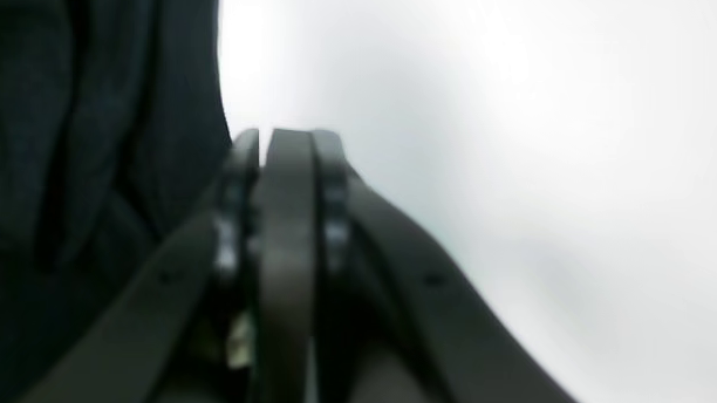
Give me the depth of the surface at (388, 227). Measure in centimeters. 9.5 centimeters
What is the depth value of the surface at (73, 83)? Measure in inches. 7.3 inches
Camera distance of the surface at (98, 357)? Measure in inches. 2.7 inches
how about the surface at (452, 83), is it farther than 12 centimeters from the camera Yes
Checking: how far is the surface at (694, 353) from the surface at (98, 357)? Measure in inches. 7.3 inches
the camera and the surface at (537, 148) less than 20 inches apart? Yes
